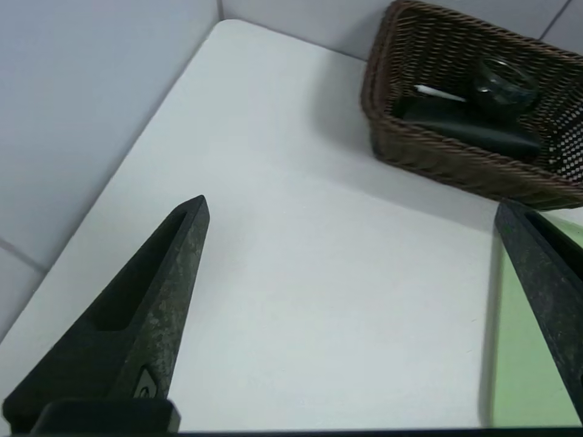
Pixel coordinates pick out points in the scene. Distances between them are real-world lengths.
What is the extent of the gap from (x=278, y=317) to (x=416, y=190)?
0.725 ft

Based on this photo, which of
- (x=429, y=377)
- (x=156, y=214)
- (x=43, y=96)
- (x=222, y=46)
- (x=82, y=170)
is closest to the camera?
(x=43, y=96)

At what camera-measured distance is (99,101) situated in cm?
37.7

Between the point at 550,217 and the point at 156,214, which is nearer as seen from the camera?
the point at 156,214

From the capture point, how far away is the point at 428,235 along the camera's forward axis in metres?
0.43

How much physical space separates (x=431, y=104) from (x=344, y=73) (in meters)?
0.15

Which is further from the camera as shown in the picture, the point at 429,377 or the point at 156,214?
the point at 156,214

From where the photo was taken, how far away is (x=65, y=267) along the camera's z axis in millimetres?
385

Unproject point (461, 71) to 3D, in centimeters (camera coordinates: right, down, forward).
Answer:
(21.7, -18.7, 47.9)

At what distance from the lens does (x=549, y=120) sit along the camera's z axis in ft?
1.59

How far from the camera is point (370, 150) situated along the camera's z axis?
0.48m

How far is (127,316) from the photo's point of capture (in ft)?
0.27

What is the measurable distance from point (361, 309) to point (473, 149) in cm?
19.0

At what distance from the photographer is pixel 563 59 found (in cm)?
42.3

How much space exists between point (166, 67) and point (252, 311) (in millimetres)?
305

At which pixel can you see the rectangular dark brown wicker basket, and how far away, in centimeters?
[499, 182], 39.7 centimeters

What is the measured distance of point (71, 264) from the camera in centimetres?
38.7

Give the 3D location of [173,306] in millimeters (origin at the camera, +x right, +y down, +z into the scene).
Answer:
(-28, 21, 95)
